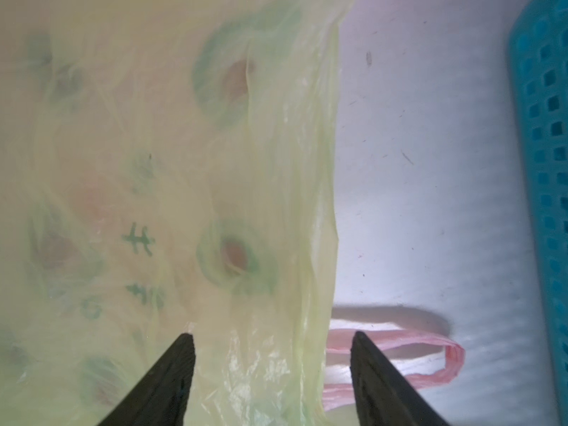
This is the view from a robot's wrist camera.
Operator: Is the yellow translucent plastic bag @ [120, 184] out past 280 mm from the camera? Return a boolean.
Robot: false
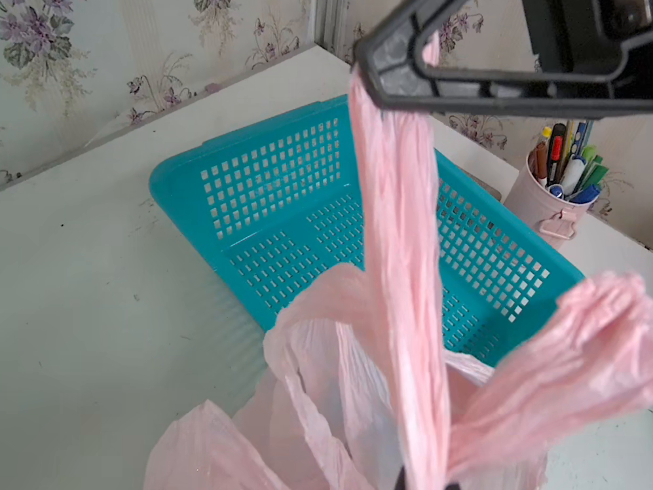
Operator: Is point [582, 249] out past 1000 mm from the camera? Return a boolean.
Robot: false
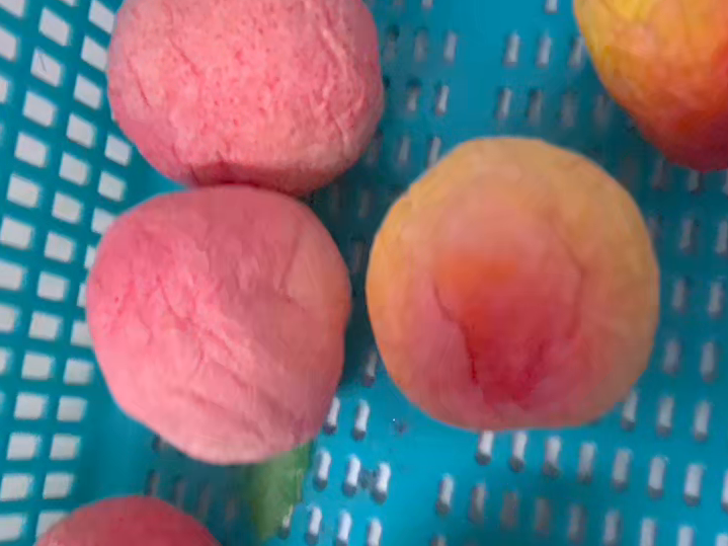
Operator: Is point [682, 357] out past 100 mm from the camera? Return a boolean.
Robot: true
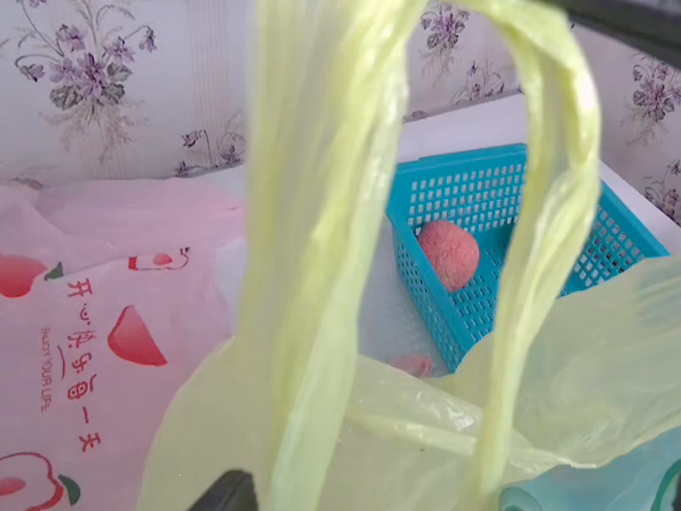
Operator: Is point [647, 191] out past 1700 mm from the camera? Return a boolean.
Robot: false
